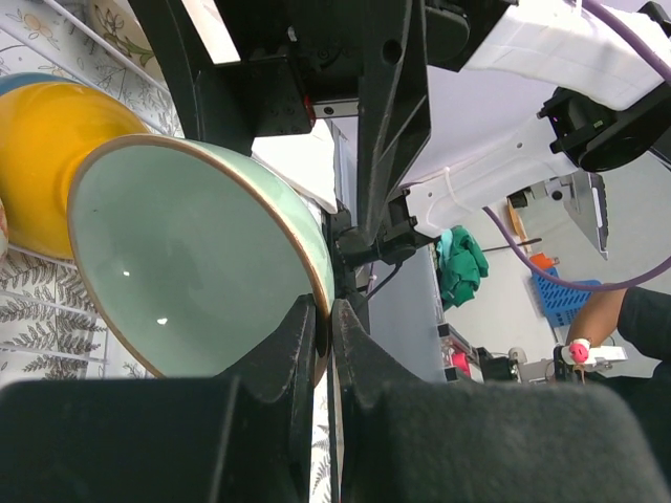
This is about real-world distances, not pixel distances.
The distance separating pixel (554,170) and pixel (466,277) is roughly 90.0 cm.
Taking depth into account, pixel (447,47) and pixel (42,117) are 24.2 cm apart.
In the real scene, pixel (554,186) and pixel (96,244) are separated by 105.5 cm, point to point.
